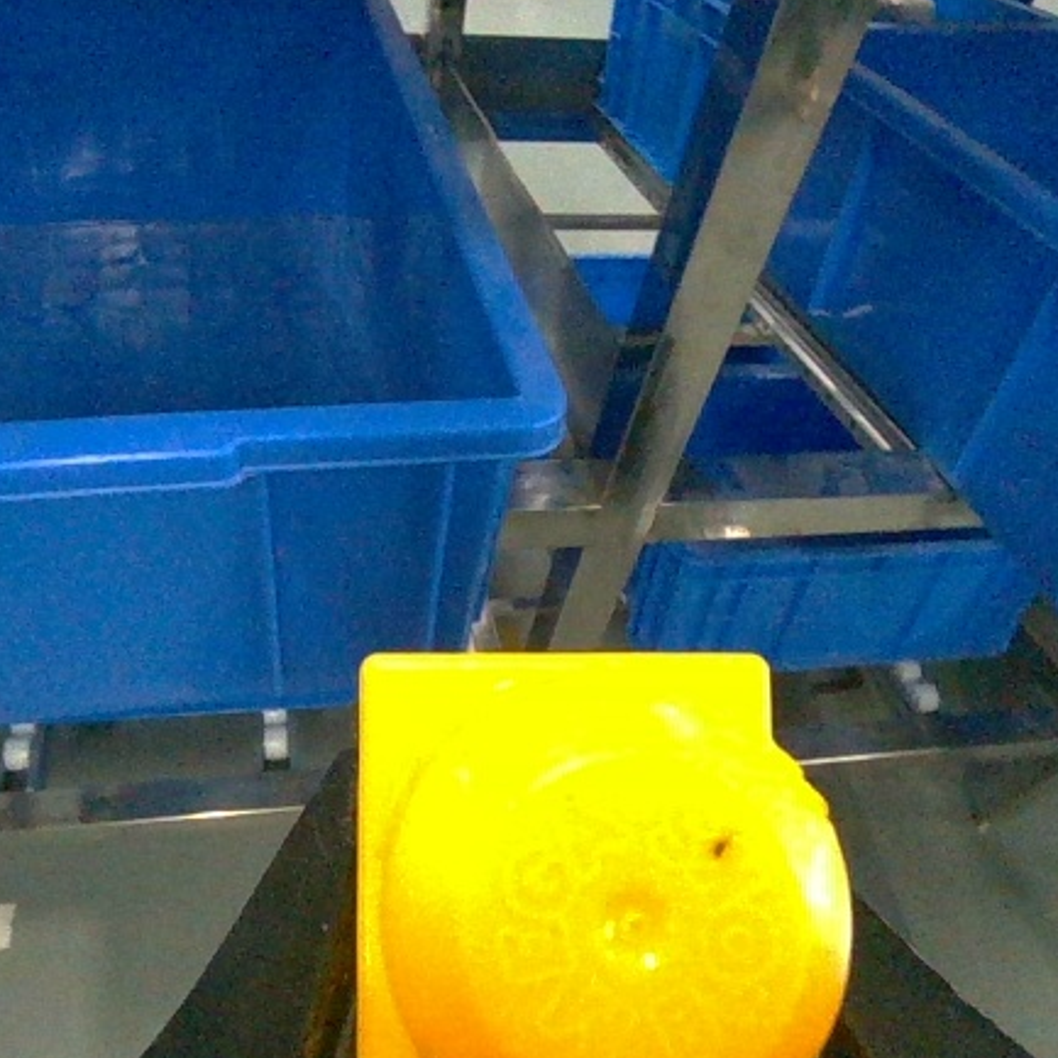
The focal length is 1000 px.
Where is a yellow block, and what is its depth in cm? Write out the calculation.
Pixel: (594, 900)
Opposite edges: (357, 893), (849, 893)
Size in the image = 849 - 357 = 492 px
True size ≈ 3.3 cm
Distance from the camera = focal length · true size / size in the image = 1000 · 3.3 / 492 = 6.7 cm
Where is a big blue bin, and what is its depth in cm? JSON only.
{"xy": [120, 450], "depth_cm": 31.2}
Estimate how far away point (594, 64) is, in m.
1.101
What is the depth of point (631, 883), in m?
0.063
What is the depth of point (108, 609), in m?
0.373
